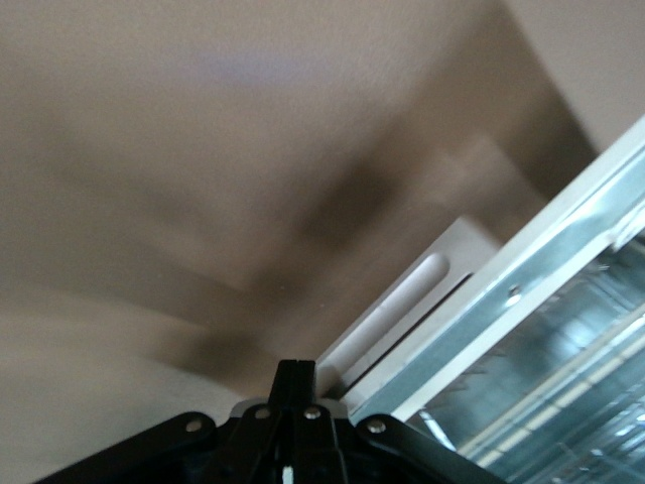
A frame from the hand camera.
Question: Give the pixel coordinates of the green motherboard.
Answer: I can't spot any green motherboard.

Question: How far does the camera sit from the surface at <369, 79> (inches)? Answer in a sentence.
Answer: Relative to the camera, the surface at <369, 79> sits at a depth of 5.5 inches.

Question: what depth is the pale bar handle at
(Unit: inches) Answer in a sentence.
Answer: Measured from the camera, the pale bar handle is 6.6 inches away.

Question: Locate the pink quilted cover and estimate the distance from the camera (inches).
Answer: I'd need a view that shows the pink quilted cover, and this one doesn't.

